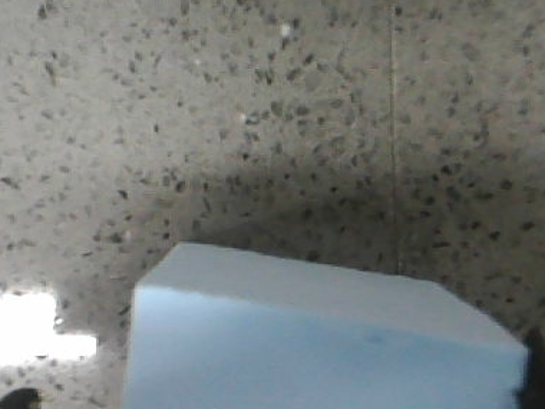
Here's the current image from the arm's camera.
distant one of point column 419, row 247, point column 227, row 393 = point column 419, row 247
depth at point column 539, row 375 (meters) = 0.109
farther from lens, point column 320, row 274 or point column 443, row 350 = point column 320, row 274
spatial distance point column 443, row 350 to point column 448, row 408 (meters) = 0.009
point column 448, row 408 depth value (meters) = 0.105
